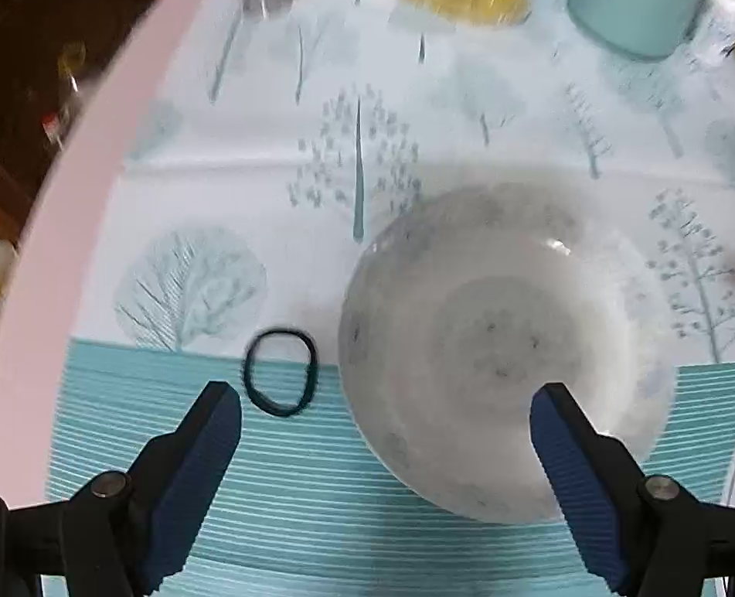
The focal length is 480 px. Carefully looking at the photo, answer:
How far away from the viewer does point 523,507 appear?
203 mm

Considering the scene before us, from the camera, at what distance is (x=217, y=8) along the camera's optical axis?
393 mm

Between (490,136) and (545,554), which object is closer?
(545,554)

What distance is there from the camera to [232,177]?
1.000 ft

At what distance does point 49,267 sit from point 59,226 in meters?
0.034

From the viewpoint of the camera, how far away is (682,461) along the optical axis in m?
0.218

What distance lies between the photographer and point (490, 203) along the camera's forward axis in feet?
0.930

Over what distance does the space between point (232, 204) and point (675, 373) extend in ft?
0.967

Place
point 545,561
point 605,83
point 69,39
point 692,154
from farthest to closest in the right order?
point 69,39
point 605,83
point 692,154
point 545,561

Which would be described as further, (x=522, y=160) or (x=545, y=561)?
(x=522, y=160)

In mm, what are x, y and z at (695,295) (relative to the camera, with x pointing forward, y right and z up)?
(256, 212, -2)

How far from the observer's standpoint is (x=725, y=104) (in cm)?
32.3

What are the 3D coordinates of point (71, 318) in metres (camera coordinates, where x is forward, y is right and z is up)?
(0.270, -0.195, -0.016)

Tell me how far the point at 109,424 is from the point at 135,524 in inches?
8.33

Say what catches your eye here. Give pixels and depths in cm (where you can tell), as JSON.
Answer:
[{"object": "table", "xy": [21, 332], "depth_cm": 26.8}, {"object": "speckled white bowl", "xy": [500, 347], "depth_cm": 25.2}, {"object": "black hair band", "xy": [281, 372]}]

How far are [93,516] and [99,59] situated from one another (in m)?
1.569

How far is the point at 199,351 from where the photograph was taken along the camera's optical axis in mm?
258

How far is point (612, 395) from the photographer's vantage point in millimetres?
236
